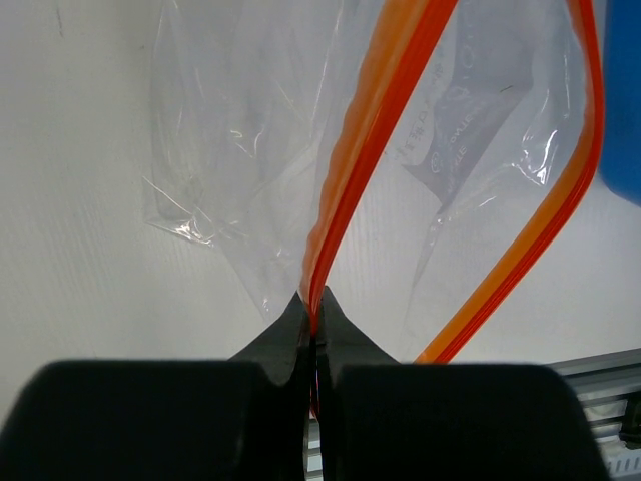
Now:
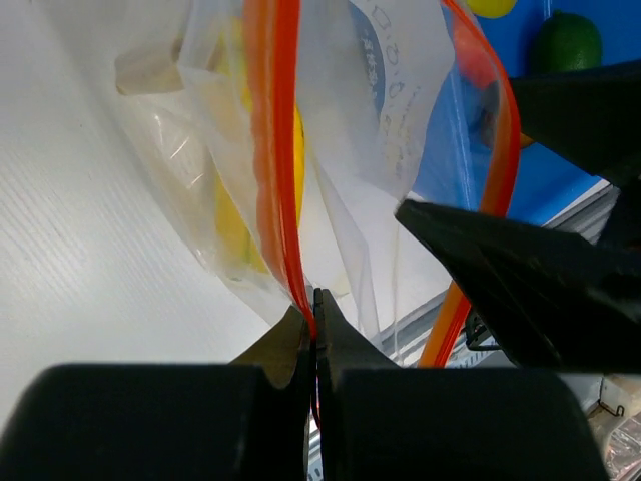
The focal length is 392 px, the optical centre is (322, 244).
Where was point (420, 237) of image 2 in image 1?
moved
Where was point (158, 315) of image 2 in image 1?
[266, 243]
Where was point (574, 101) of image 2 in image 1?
moved
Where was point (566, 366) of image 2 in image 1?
moved
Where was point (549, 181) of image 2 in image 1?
out of view
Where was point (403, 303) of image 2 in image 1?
[549, 350]
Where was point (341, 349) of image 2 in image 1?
on the gripper
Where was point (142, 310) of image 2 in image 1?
[252, 230]
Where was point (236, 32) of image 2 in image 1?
out of view
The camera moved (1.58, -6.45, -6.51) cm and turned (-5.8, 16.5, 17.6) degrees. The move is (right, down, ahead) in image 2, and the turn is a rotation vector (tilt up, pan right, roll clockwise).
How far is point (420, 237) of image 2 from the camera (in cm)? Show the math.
Match in image 1: it moved, so can't triangulate
Depth ≈ 15.6 cm
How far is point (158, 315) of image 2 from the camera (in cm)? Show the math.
Match in image 1: (266, 243)
Lens distortion: small
Without the rotation = (266, 243) rotated by (5.8, -16.5, -17.6) degrees = (140, 239)
Shift in y = 239 - 315 = -76 px
Pixels from centre = 239 - 244 = -5 px
Depth = (focal length * move down - pixels from centre * move ahead) / shift = (392 * (-6.45) - (-5) * (-6.51)) / (-76) = (-2528.4 - 32.55) / (-76) = -2560.95 / (-76) = 33.7 cm
